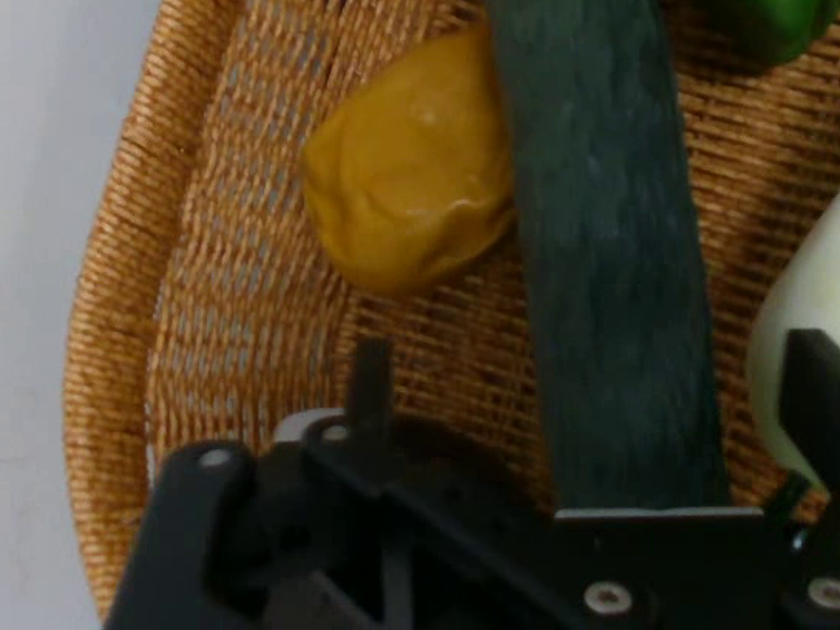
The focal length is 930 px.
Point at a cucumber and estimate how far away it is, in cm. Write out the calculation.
Pixel: (592, 198)
Opposite edges: (518, 208), (688, 185)
Span in the image = sqrt((688 - 518)**2 + (208 - 185)**2) = 172 px
True span ~ 3.5 cm
Depth = focal length * true span / span in the image = 930 * 3.5 / 172 = 18.9 cm
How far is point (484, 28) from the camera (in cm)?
22.6
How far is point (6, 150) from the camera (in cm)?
33.4
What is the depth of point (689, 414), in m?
0.184
